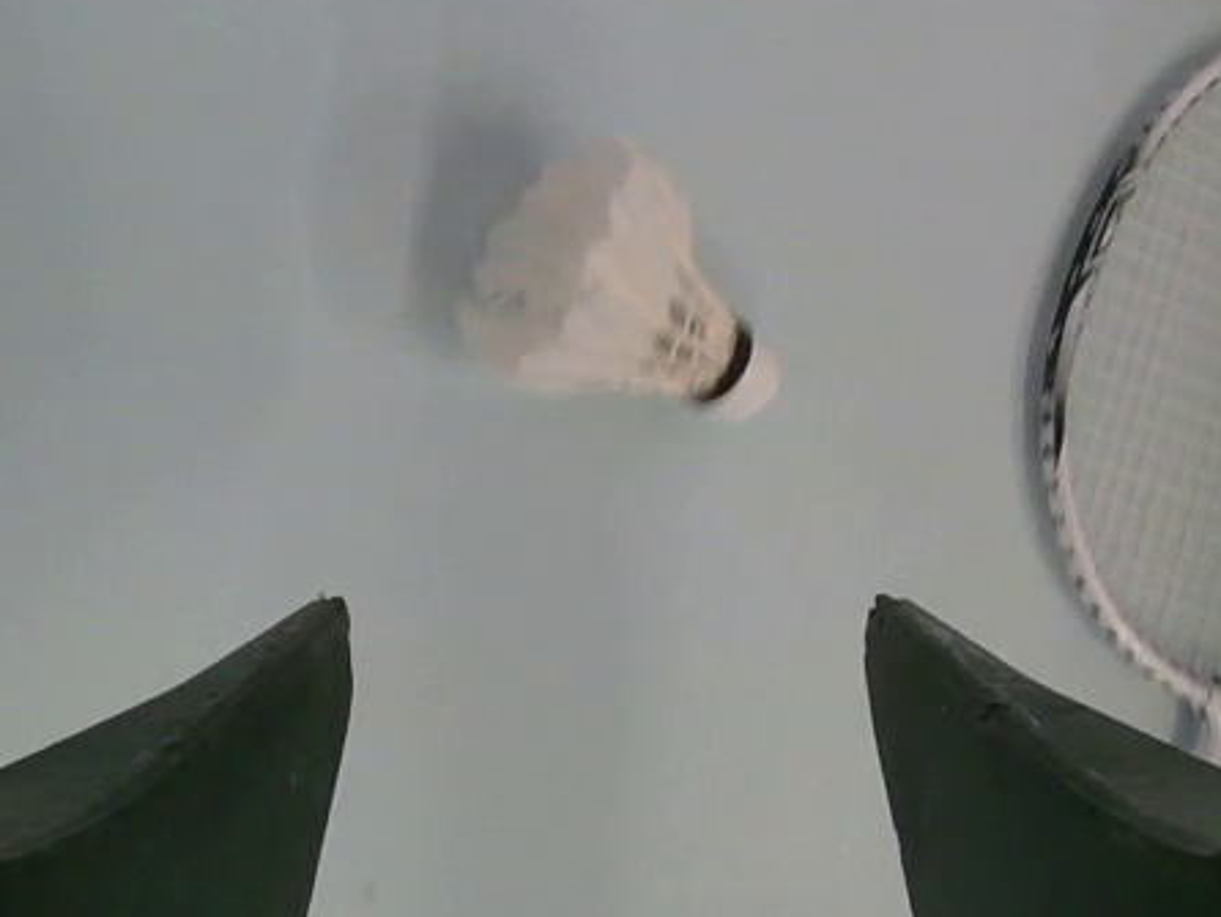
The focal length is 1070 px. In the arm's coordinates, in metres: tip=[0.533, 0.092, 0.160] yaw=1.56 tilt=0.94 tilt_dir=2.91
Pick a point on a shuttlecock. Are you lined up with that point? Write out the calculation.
Shuttlecock: pixel (592, 296)
Spot straight below the gripper: (459, 572)
Error right in the picture ≈ 0.022 m
Error up in the picture ≈ 0.065 m
Picture right, in the arm's axes = (cos(yaw), sin(yaw)) = (cos(1.56), sin(1.56)) = (0.011, 1.000)
Picture up, in the arm's axes = (-sin(yaw), cos(yaw)) = (-1.000, 0.011)
Move = error right * picture right + error up * picture up = 0.022 * (0.011, 1.000) + 0.065 * (-1.000, 0.011) = (-0.065, 0.023) m
New position = tip + move = (0.533, 0.092) + (-0.065, 0.023) = (0.468, 0.115) m
Length of the move = sqrt((-0.065)^2 + 0.023^2) = 0.069 m
Lined up (within 0.02 m)? 0.069 >= 0.02, so no
